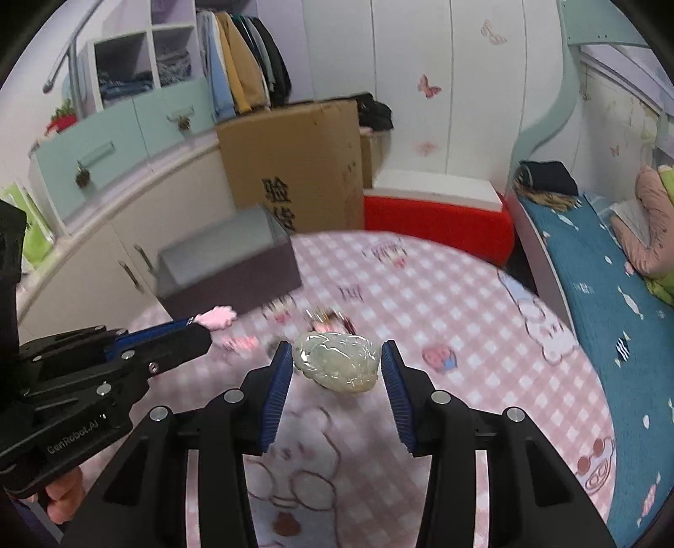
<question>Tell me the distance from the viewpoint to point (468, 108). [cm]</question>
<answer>99.8 cm</answer>
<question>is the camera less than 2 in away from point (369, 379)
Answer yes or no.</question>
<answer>no</answer>
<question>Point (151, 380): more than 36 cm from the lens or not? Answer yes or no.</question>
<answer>no</answer>
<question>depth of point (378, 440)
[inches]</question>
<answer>6.4 in</answer>
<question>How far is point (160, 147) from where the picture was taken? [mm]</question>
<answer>655 mm</answer>
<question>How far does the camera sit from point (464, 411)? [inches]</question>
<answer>2.7 in</answer>
